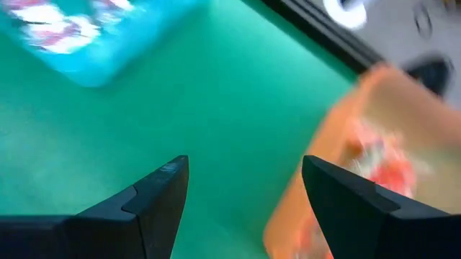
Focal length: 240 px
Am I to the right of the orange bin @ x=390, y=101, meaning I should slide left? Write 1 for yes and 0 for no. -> 0
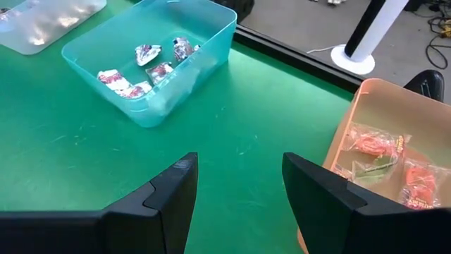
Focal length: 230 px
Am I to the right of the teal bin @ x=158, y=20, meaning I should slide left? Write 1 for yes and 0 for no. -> 1
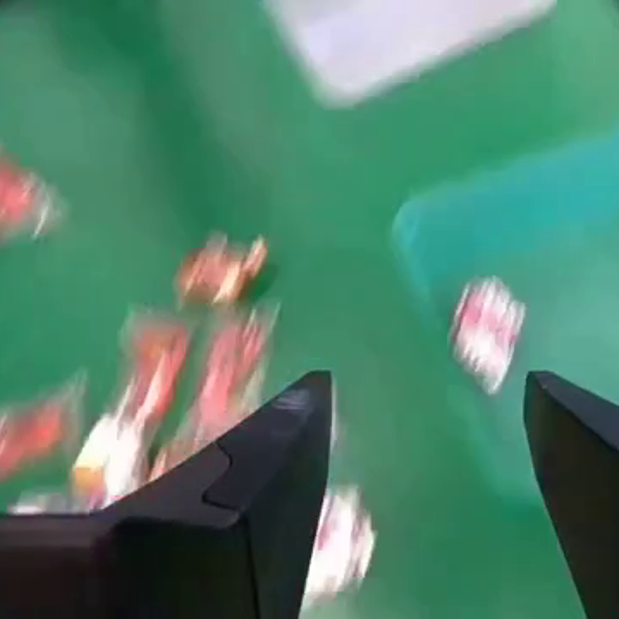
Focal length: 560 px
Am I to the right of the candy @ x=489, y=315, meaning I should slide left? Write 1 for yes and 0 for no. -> 0
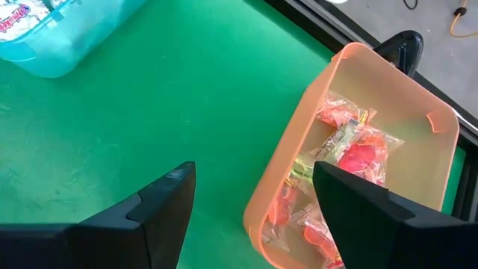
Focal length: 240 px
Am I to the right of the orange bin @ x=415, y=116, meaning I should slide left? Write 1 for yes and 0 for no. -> 0
